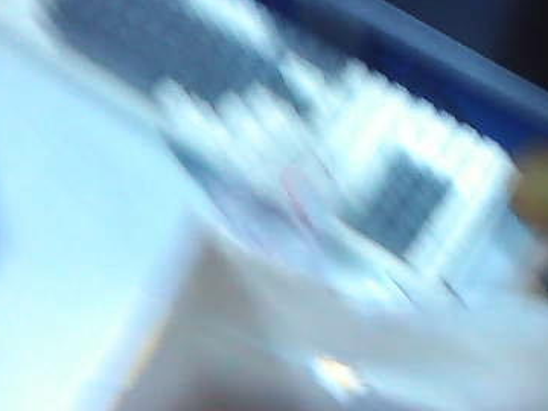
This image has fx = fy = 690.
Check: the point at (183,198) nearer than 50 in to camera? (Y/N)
Y
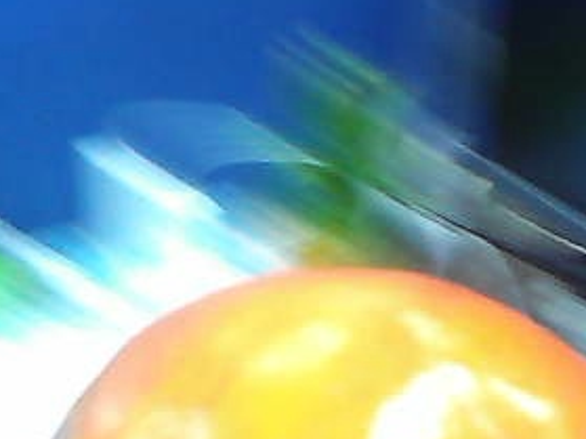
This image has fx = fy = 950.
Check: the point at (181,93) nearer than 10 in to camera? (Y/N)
N
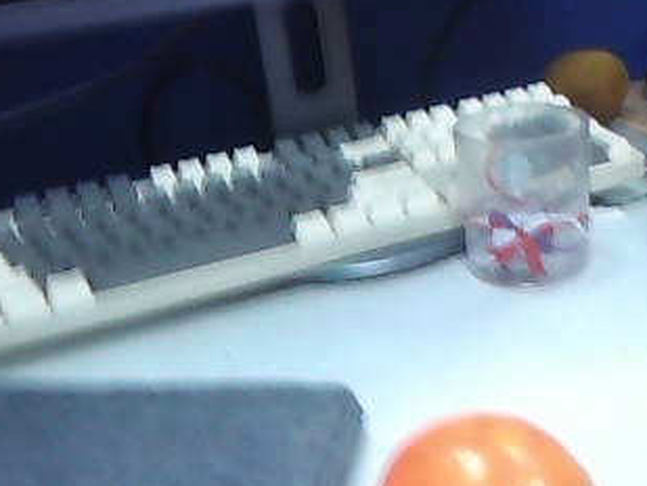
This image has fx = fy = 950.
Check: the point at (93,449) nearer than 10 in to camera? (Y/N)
N
